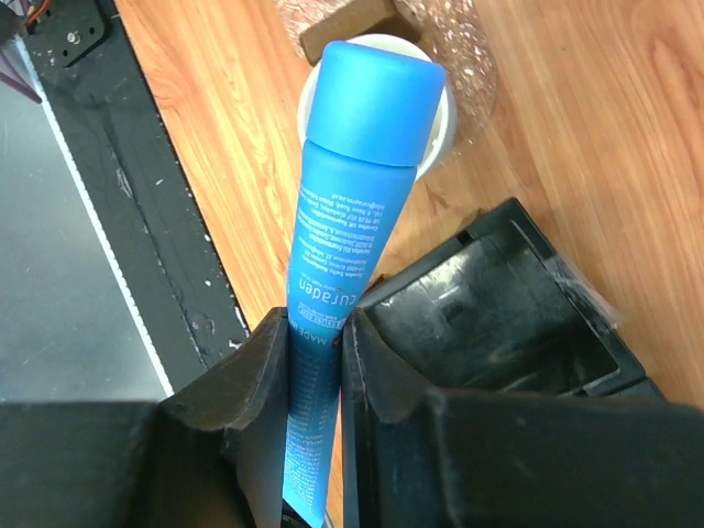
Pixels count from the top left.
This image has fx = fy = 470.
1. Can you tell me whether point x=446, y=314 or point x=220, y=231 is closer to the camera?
point x=446, y=314
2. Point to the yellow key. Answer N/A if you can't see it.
N/A
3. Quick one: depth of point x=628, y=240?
12.7 inches
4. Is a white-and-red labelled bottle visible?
no
